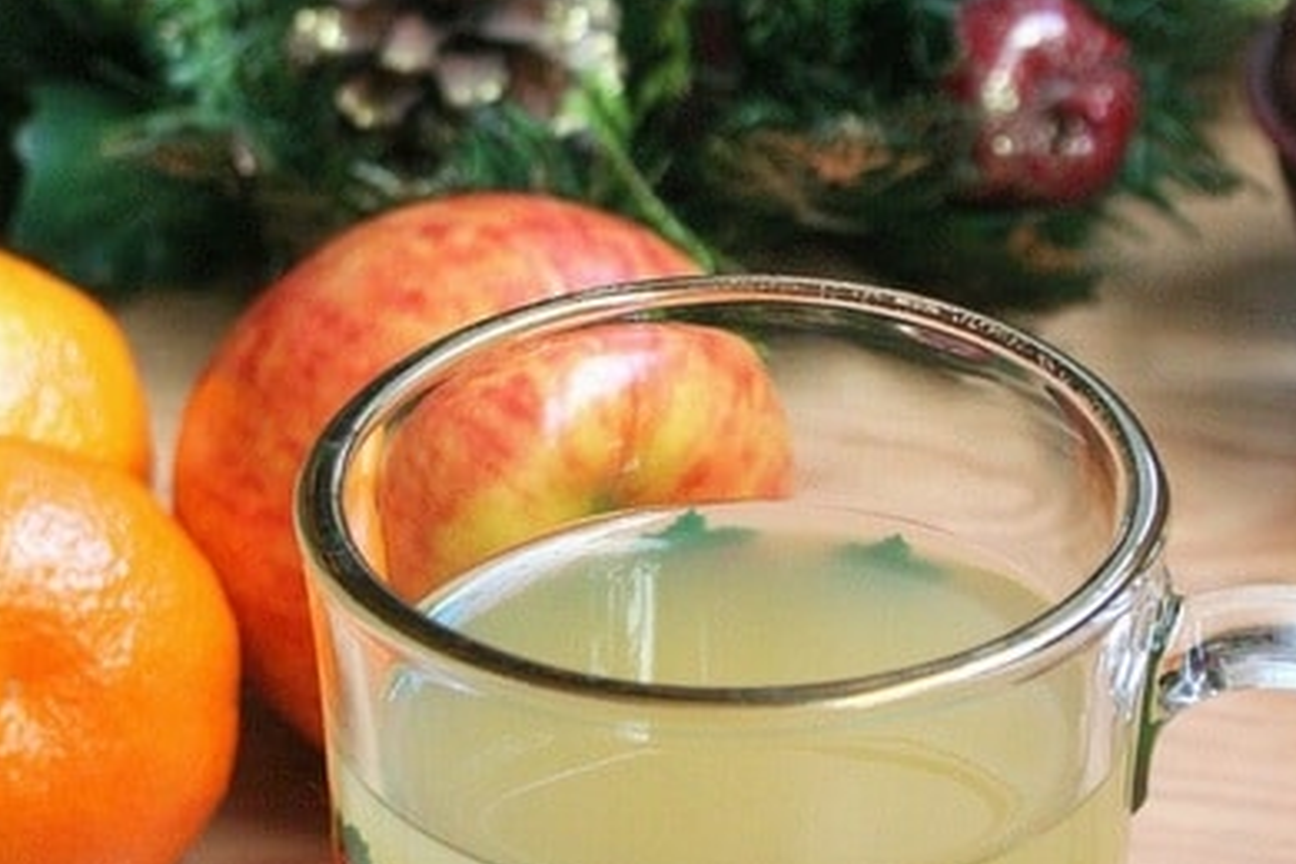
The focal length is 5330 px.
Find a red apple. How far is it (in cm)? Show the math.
Position in the image: (337, 357)
Edges: (211, 556), (523, 191)
Apparent span = √((523 − 211)² + (556 − 191)²) = 480 px
Actual span ≈ 6.2 cm
Depth = focal length × actual span / apparent span = 5330 × 6.2 / 480 = 68.8 cm
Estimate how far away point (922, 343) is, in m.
0.566
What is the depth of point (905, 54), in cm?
79.0
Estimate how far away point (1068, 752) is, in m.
0.533
